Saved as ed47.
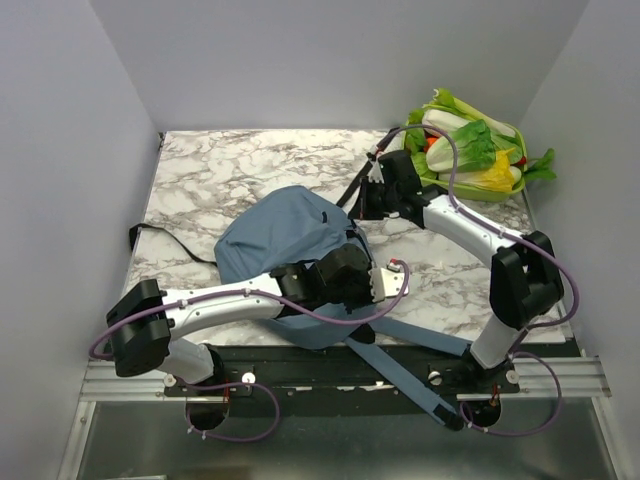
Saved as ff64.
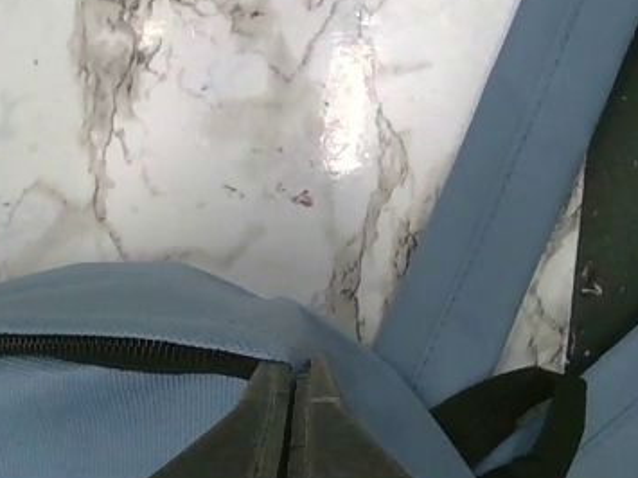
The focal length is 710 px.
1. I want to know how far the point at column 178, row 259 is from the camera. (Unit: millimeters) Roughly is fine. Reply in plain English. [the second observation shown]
The camera sees the point at column 178, row 259 at a depth of 293 mm.
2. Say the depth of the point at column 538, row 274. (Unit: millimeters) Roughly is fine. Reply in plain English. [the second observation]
Relative to the camera, the point at column 538, row 274 sits at a depth of 267 mm.
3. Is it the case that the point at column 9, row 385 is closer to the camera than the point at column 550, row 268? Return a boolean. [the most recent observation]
true
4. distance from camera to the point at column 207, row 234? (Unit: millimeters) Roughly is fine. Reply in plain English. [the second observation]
The depth of the point at column 207, row 234 is 293 mm.
